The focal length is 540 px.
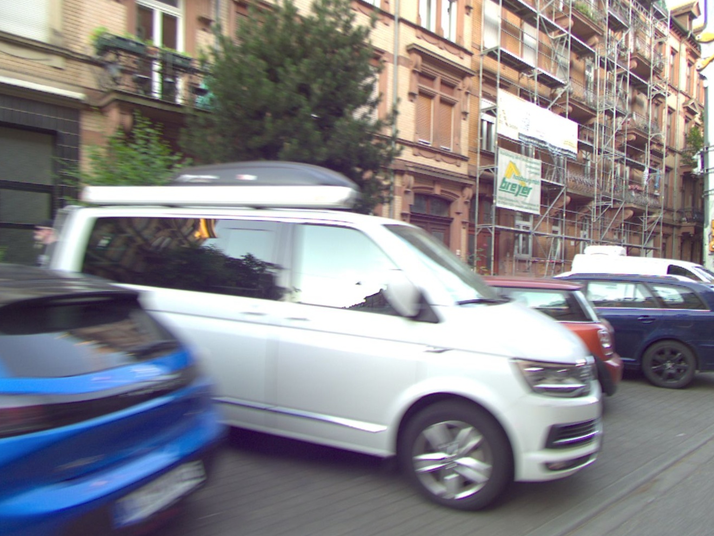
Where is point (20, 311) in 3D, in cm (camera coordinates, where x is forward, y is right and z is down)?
(232, -146, 18)

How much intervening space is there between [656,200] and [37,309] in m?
31.0

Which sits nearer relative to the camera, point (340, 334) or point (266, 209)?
point (340, 334)

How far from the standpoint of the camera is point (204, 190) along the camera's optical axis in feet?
14.3

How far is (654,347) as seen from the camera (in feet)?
24.1

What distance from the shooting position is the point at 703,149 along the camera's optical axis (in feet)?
59.8

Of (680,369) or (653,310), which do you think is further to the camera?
(653,310)

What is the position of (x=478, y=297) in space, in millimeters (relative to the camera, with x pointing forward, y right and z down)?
(3631, 820, 194)

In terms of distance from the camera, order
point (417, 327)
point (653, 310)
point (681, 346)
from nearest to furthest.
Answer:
point (417, 327)
point (681, 346)
point (653, 310)

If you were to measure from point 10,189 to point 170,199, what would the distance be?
7.65 metres

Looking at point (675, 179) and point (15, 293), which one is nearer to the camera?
point (15, 293)

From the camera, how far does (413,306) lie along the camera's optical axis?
3459 millimetres

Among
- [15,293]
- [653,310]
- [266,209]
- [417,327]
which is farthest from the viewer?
[653,310]

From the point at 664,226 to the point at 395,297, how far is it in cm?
3369

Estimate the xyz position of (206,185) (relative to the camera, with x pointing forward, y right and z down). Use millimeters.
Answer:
(4665, -1307, -688)

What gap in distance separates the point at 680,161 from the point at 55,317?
3820 centimetres

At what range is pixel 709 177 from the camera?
58.9 ft

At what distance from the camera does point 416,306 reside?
11.3ft

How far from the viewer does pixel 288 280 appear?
3.96 metres

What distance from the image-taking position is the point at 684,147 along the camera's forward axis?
3336 cm

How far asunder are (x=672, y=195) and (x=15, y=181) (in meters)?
34.8

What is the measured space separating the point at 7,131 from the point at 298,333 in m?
9.26

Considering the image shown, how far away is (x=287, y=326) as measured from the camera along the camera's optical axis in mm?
3894
